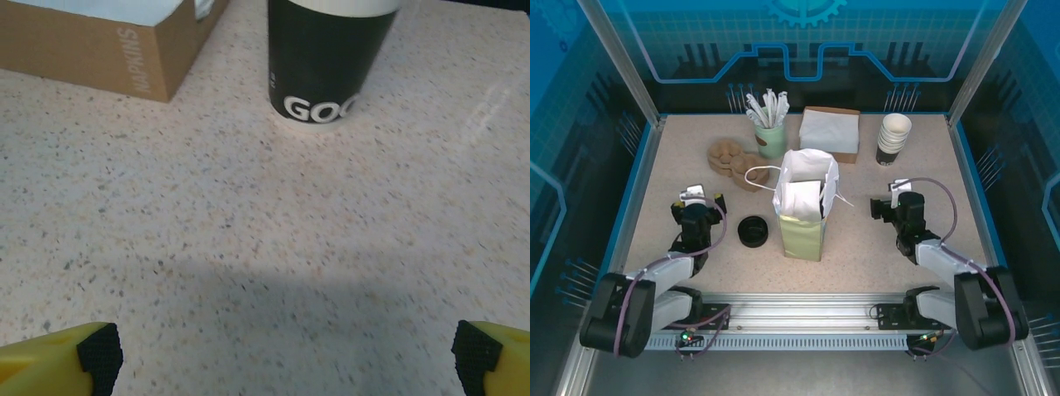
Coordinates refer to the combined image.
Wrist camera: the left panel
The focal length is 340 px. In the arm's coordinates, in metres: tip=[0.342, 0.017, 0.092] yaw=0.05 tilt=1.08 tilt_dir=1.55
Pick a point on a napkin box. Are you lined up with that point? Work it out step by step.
Napkin box: at (105, 43)
Spot straight below the gripper: (265, 386)
Error right in the image: about -0.112 m
Error up in the image: about 0.196 m
Image right, in the arm's axes = (cos(yaw), sin(yaw)) = (cos(0.05), sin(0.05)) = (0.999, 0.050)
Image up, in the arm's axes = (-sin(yaw), cos(yaw)) = (-0.050, 0.999)
Move = error right * image right + error up * image up = -0.112 * (0.999, 0.050) + 0.196 * (-0.050, 0.999) = (-0.122, 0.190) m
Goal = tip + move = (0.342, 0.017) + (-0.122, 0.190) = (0.220, 0.207) m
Length of the move = sqrt((-0.122)^2 + 0.190^2) = 0.226 m
Lined up (within 0.02 m)? 0.226 >= 0.02, so no
